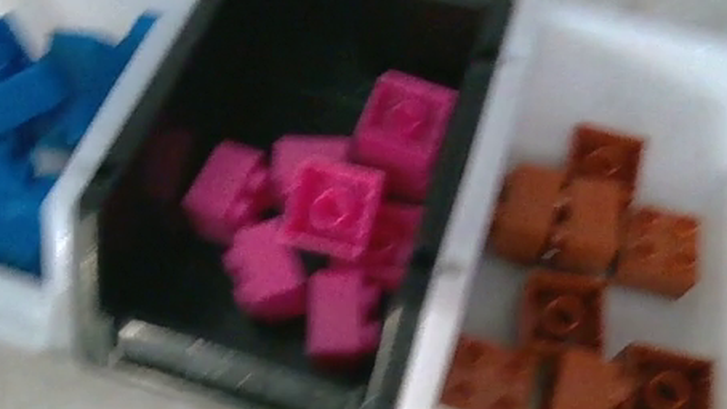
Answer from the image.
Input: Suppose the magenta pink studded brick near (228, 196) and the black tray near (289, 39) traded containers that were each made to measure. Which would end up with spare room, the black tray near (289, 39) or the magenta pink studded brick near (228, 196)?
A) the magenta pink studded brick B) the black tray
Output: A)
Input: Suppose a gap were cut just big enough for the black tray near (289, 39) to drop through. Could the magenta pink studded brick near (228, 196) be dropped through it?
A) yes B) no
Output: A)
